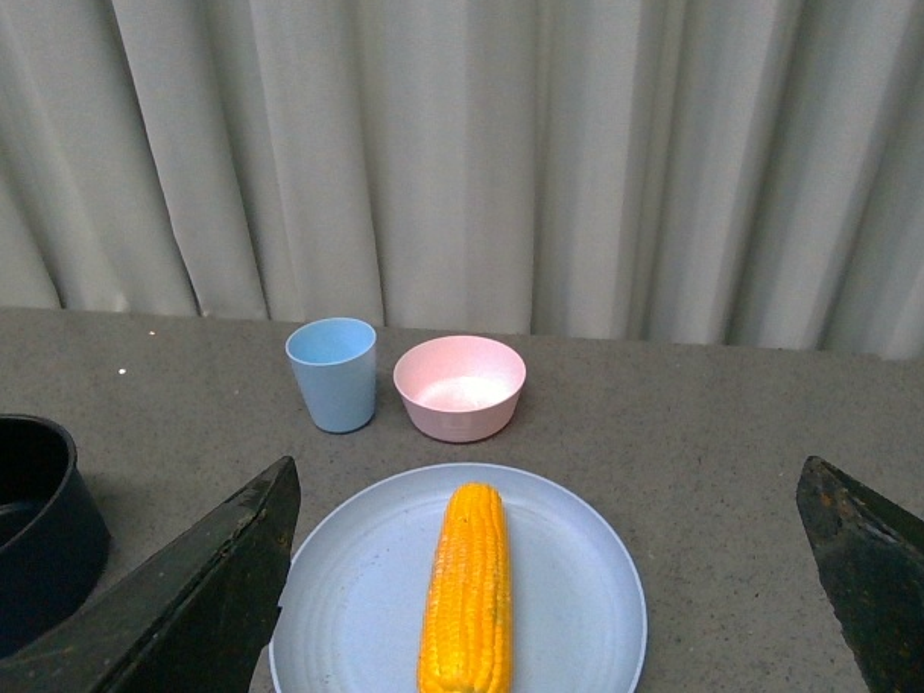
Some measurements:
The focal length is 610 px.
### Distance-wise, which is closer to the fingertips: the corn or the cup near (322, 370)?
the corn

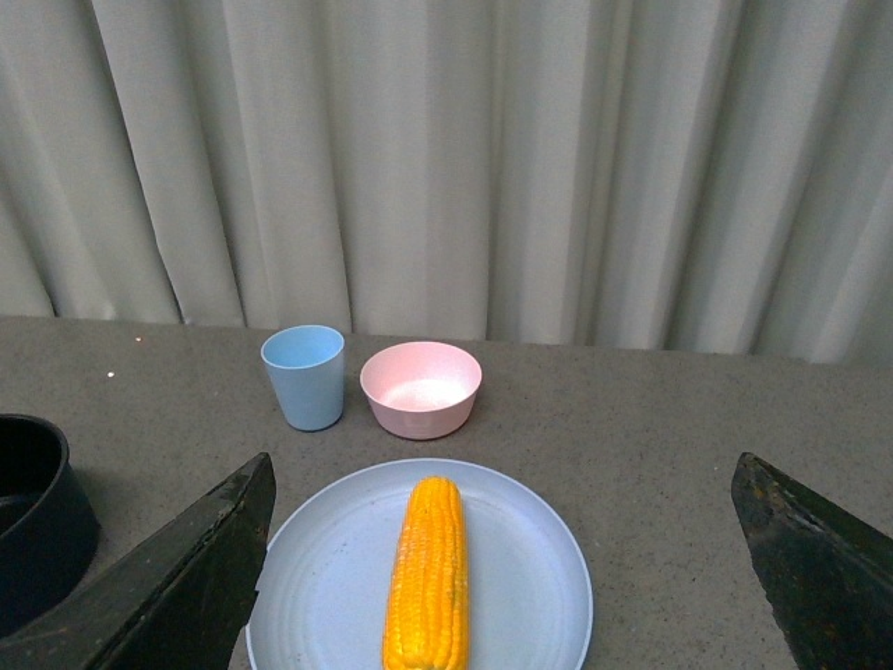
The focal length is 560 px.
### Distance-wise, which is closer to the fingertips: the corn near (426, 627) or the cup near (304, 398)?
the corn

